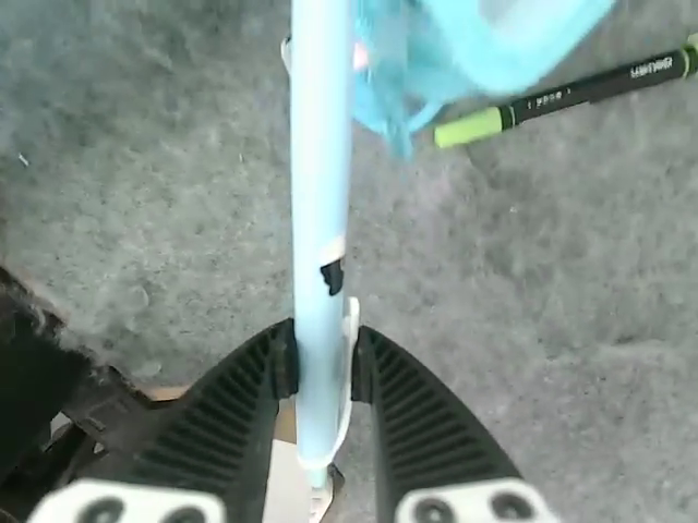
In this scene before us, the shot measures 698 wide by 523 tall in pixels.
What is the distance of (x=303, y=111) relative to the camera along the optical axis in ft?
0.316

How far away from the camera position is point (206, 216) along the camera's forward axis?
216mm

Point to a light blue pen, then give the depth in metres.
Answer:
(319, 163), 0.100 metres

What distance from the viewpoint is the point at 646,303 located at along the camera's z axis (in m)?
0.236

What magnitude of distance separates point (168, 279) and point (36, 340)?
0.222 feet

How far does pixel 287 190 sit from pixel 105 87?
8.1cm

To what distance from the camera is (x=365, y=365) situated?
0.120 m

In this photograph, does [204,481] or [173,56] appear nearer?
[204,481]

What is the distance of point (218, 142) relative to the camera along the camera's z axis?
20.4 cm

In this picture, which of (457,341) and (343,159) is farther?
(457,341)

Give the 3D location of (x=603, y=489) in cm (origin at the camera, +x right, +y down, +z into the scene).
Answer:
(14.0, 13.1, 28.2)

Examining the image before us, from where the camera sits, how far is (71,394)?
9.14 inches

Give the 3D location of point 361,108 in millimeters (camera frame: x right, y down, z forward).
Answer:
(1, -61, 195)

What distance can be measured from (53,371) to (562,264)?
0.237m

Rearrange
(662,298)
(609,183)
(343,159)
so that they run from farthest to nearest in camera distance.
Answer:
(662,298), (609,183), (343,159)

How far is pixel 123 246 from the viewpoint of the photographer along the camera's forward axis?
0.222 m

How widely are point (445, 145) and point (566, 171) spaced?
0.055 m

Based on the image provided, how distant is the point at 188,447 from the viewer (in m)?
0.086
